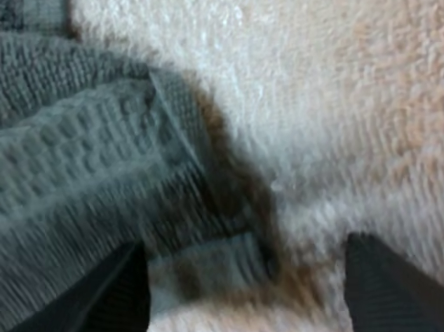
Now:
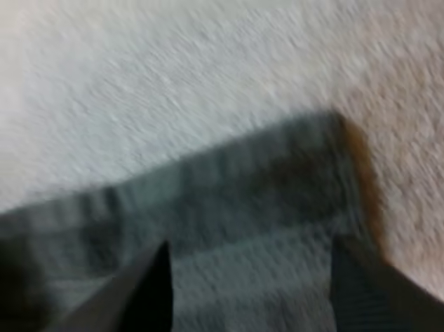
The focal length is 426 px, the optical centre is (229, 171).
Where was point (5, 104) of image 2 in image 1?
out of view
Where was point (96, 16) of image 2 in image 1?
out of view
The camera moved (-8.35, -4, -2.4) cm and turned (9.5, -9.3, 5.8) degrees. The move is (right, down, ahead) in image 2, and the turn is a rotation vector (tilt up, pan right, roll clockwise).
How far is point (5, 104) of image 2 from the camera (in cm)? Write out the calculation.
In image 1: out of view, so can't triangulate
Depth by eye ≈ 26.4 cm
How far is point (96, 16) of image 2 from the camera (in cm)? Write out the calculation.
In image 1: out of view, so can't triangulate
Depth by eye ≈ 22.5 cm
